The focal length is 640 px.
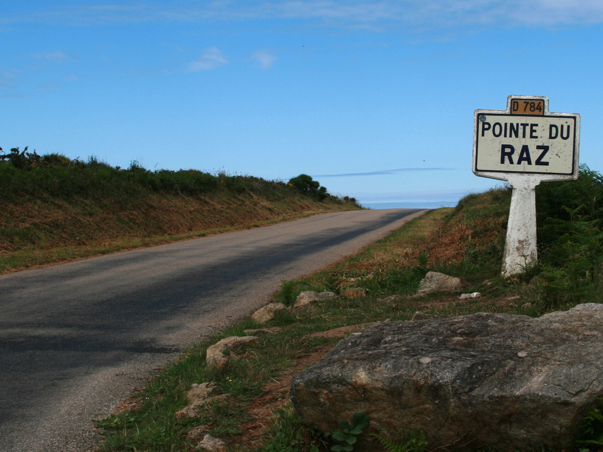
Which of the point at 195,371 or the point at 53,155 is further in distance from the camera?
the point at 53,155

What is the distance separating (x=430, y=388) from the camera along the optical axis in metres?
3.56

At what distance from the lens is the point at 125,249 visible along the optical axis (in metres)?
19.0

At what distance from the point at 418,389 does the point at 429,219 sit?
27366 millimetres

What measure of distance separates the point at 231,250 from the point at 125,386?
12174 millimetres

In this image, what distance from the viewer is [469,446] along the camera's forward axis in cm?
355

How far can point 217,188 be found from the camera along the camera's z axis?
36.5 metres

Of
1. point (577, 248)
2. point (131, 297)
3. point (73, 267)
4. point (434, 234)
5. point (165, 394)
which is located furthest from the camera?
point (434, 234)

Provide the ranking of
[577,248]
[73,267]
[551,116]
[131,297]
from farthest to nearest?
[73,267] → [131,297] → [551,116] → [577,248]

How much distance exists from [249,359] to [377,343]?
2022mm

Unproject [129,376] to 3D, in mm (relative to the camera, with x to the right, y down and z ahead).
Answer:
(-1678, 1463, 6274)

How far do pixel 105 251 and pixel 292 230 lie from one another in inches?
399

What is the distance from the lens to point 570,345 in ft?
12.4

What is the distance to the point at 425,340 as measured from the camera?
13.5 feet

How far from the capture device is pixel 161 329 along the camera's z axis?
8.39 meters

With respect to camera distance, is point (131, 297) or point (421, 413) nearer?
point (421, 413)

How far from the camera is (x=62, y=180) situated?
23820 millimetres

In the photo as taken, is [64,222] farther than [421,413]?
Yes

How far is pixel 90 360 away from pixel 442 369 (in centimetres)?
448

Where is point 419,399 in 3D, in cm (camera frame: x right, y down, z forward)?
(64, 94, 358)

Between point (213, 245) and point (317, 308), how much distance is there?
39.8ft

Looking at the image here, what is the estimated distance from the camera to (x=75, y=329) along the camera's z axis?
27.4 ft

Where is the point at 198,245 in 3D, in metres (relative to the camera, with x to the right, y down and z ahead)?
(-3.26, 0.60, 20.27)
